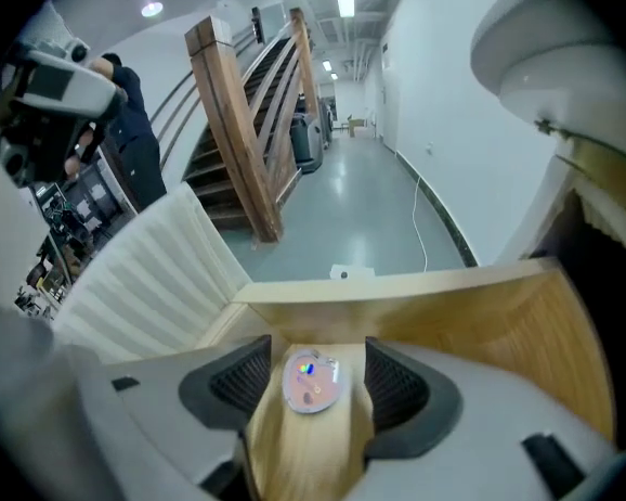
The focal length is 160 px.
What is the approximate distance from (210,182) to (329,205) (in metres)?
1.31

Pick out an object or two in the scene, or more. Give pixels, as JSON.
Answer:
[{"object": "open drawer", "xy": [487, 318]}, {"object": "small round clear compact", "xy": [312, 383]}]

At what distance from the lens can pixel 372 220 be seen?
118.7 centimetres

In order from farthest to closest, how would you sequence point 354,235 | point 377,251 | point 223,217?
point 223,217 → point 354,235 → point 377,251

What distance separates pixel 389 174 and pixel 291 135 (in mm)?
1277

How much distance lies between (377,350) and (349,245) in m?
0.99

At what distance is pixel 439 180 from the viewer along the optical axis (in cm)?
107.8

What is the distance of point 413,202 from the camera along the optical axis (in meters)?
1.29

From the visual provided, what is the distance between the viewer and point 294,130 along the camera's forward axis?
1.73 m

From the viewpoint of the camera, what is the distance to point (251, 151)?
0.77 meters

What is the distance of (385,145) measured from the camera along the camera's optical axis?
2913 mm

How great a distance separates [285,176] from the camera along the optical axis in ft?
5.31

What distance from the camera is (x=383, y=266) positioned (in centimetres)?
87.3

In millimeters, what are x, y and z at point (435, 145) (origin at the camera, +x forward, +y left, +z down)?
(1048, -1022, -900)

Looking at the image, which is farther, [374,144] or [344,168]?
[374,144]

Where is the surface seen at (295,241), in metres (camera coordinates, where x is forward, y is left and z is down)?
(1.160, 0.127, -0.066)

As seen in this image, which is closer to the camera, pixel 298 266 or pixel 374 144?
pixel 298 266

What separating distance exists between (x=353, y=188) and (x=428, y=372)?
1779mm
